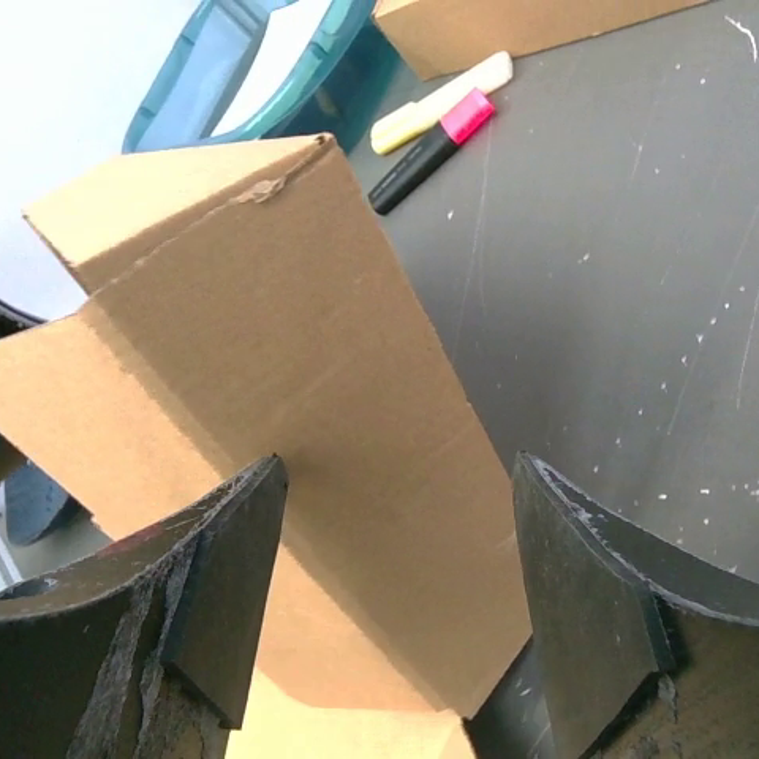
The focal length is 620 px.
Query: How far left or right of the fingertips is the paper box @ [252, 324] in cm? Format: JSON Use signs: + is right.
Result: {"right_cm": -3}
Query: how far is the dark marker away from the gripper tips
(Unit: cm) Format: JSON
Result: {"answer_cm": 32}
